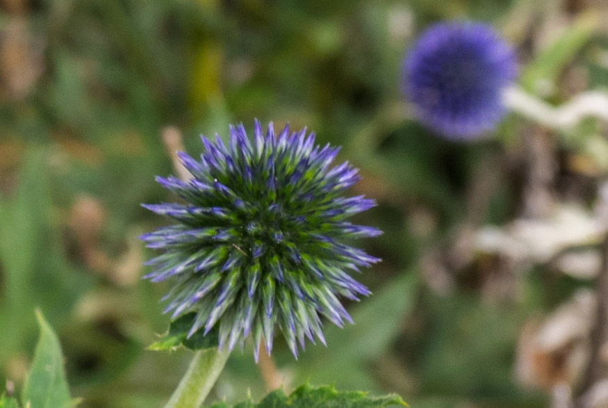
The purple spiky floret near (262, 239): how wide? Reply in plain English.
The span of the purple spiky floret near (262, 239) from edge to edge is 4.0 cm.
What's the distance from my viewpoint to the purple spiky floret near (262, 239)? Reply in plain English.
The z-distance from the camera to the purple spiky floret near (262, 239) is 14.4 cm.
